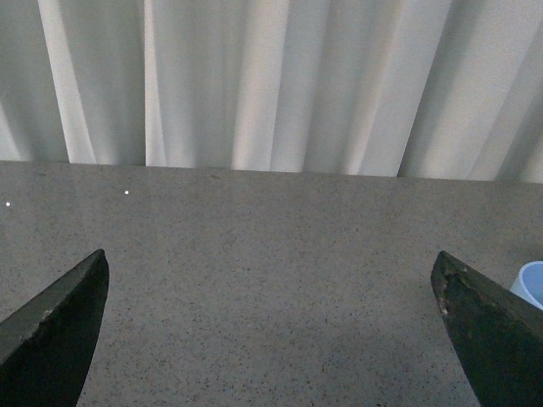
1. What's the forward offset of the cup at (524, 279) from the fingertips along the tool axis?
Estimated 17.5 centimetres.
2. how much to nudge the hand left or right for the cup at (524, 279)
Roughly 25.2 centimetres right.
